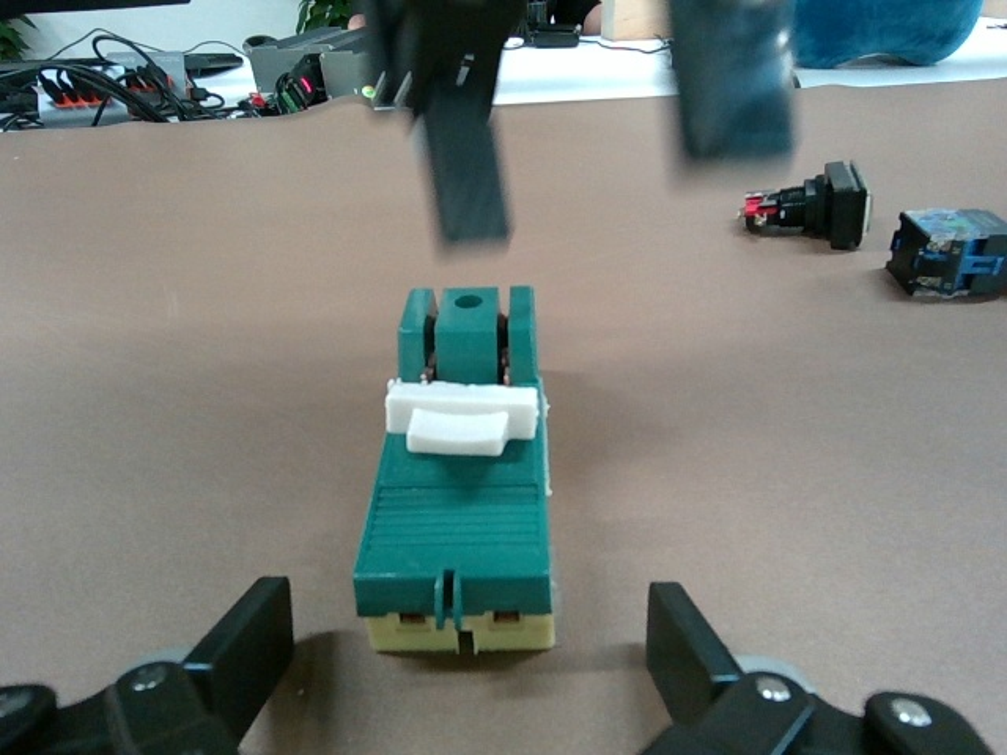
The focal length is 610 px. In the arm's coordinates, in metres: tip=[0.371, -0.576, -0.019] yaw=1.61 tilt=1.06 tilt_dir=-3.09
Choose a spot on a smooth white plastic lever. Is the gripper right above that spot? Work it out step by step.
Smooth white plastic lever: pixel (463, 417)
Spot straight below the gripper: (470, 614)
Error right in the image ≈ 0.000 m
Error up in the image ≈ 0.026 m
Image right, in the arm's axes = (cos(yaw), sin(yaw)) = (cos(1.61), sin(1.61)) = (-0.039, 0.999)
Image up, in the arm's axes = (-sin(yaw), cos(yaw)) = (-0.999, -0.039)
Move = error right × image right + error up × image up = 0.000 × (-0.039, 0.999) + 0.026 × (-0.999, -0.039) = (-0.026, -0.001) m
Goal = tip + move = (0.371, -0.576) + (-0.026, -0.001) = (0.345, -0.577) m
Length of the move = √((-0.026)² + (-0.001)²) = 0.026 m
Lined up (within 0.02 m)? 0.026 ≥ 0.02, so no
